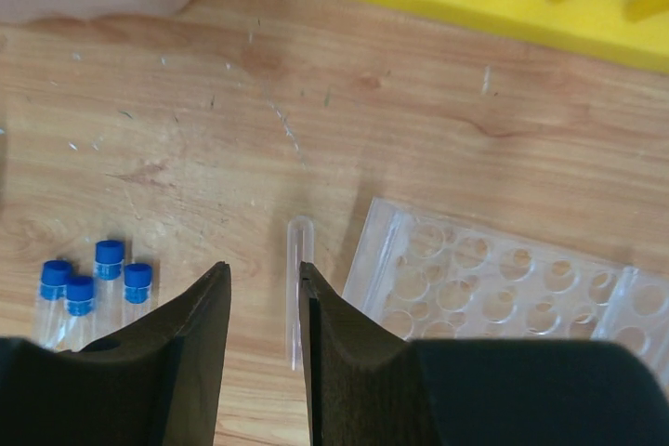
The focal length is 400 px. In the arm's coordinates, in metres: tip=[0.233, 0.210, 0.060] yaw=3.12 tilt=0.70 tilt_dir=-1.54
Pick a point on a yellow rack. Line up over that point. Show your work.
Yellow rack: pixel (622, 32)
Spot straight below the gripper: (272, 244)
Offset right in the image ~ 0.140 m
Offset up in the image ~ 0.092 m
Image right, in the arm's axes = (cos(yaw), sin(yaw)) = (cos(3.12), sin(3.12)) = (-1.000, 0.022)
Image up, in the arm's axes = (-sin(yaw), cos(yaw)) = (-0.022, -1.000)
Move = offset right * image right + offset up * image up = 0.140 * (-1.000, 0.022) + 0.092 * (-0.022, -1.000) = (-0.142, -0.089) m
New position = tip + move = (0.233, 0.210) + (-0.142, -0.089) = (0.091, 0.121) m
Distance to move = sqrt((-0.142)**2 + (-0.089)**2) = 0.168 m
Already lined up (within 0.02 m)? 0.168 >= 0.02, so no
